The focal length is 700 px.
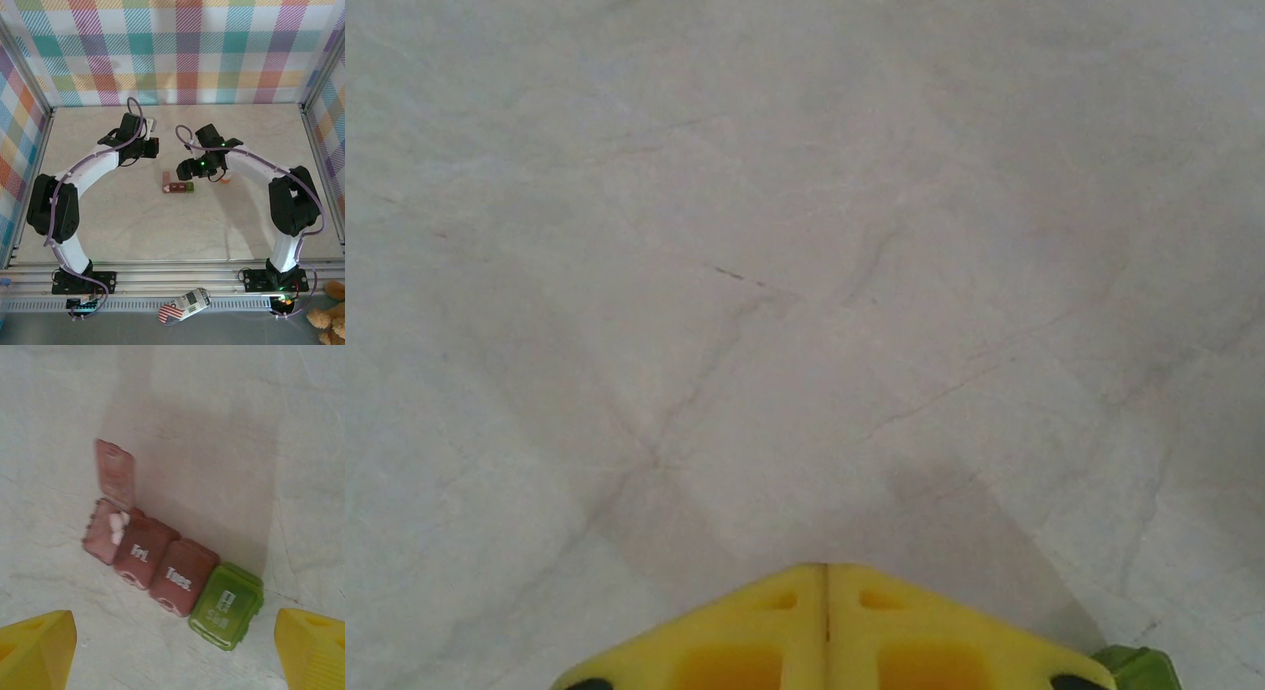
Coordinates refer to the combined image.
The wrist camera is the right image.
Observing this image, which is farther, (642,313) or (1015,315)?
(1015,315)

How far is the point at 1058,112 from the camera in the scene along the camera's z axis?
300 mm

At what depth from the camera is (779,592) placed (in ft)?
0.268

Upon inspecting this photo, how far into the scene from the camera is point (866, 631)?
71 mm

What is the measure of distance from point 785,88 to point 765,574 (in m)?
0.176

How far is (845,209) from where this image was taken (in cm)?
26.2

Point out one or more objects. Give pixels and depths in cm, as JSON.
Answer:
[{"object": "table", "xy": [797, 174], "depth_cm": 26.0}]

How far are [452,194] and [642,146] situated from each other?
0.063 m

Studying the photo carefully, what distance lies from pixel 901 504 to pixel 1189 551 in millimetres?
121

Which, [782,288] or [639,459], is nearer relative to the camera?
[639,459]

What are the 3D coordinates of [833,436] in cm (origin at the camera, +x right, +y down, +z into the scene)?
(1.0, 3.1, 24.0)

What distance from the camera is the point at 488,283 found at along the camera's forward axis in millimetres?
222

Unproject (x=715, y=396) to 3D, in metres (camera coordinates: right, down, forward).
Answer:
(-0.029, 0.017, 0.233)

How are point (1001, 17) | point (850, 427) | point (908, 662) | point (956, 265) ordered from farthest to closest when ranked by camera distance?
point (1001, 17)
point (956, 265)
point (850, 427)
point (908, 662)

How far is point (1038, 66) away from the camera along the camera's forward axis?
11.94 inches

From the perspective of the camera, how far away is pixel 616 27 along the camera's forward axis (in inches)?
9.99

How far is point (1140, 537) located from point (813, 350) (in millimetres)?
144

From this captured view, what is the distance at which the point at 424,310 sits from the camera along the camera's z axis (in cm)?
21.5
